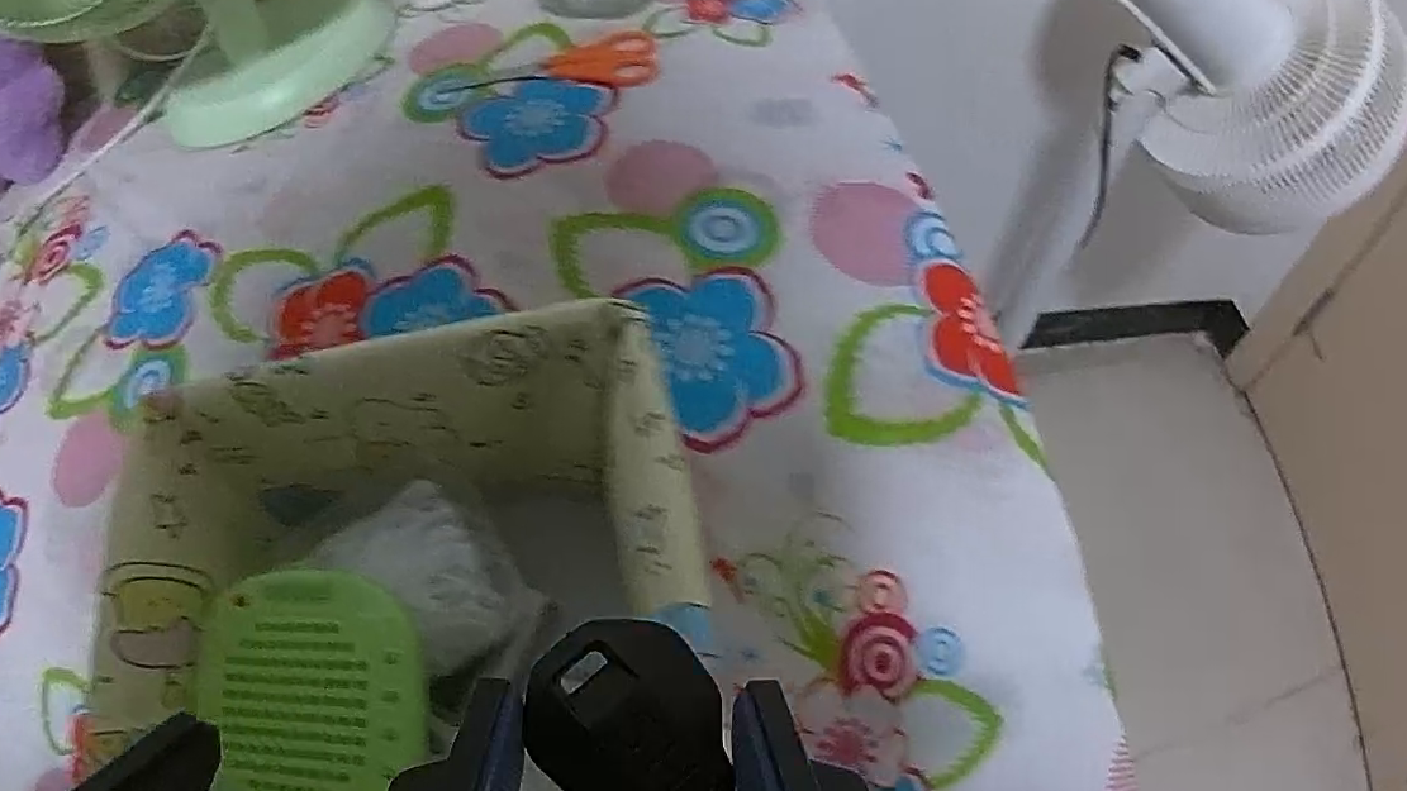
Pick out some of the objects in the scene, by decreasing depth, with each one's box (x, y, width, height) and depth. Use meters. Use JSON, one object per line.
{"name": "orange scissors", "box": [453, 30, 206, 61], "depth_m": 0.386}
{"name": "clear plastic bag", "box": [280, 477, 258, 204], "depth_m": 0.215}

